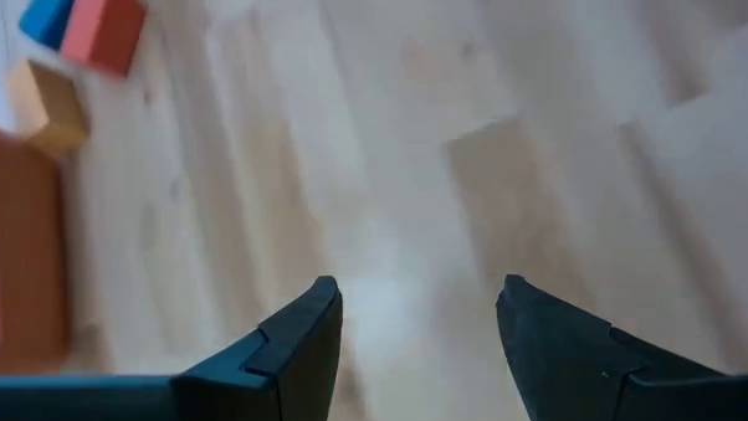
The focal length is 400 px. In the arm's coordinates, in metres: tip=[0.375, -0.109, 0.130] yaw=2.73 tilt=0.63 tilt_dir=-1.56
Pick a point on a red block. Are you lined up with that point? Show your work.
Red block: pixel (106, 22)
Going straight down, the gripper lands at: (463, 306)
Error right in the picture ≈ -0.235 m
Error up in the picture ≈ 0.199 m
Picture right, in the arm's axes = (cos(yaw), sin(yaw)) = (cos(2.73), sin(2.73)) = (-0.916, 0.400)
Picture up, in the arm's axes = (-sin(yaw), cos(yaw)) = (-0.400, -0.916)
Move = error right · picture right + error up · picture up = -0.235 · (-0.916, 0.400) + 0.199 · (-0.400, -0.916) = (0.136, -0.276) m
New position = tip + move = (0.375, -0.109) + (0.136, -0.276) = (0.511, -0.385) m
Distance to move = √(0.136² + (-0.276)²) = 0.308 m
Lined up (within 0.02 m)? 0.308 ≥ 0.02, so no
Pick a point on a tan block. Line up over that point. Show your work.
Tan block: pixel (47, 109)
Going straight down, the gripper lands at: (463, 306)
Error right in the picture ≈ -0.283 m
Error up in the picture ≈ 0.141 m
Picture right, in the arm's axes = (cos(yaw), sin(yaw)) = (cos(2.73), sin(2.73)) = (-0.916, 0.400)
Picture up, in the arm's axes = (-sin(yaw), cos(yaw)) = (-0.400, -0.916)
Move = error right · picture right + error up · picture up = -0.283 · (-0.916, 0.400) + 0.141 · (-0.400, -0.916) = (0.203, -0.242) m
New position = tip + move = (0.375, -0.109) + (0.203, -0.242) = (0.578, -0.351) m
Distance to move = √(0.203² + (-0.242)²) = 0.316 m
Already lined up (within 0.02 m)? 0.316 ≥ 0.02, so no
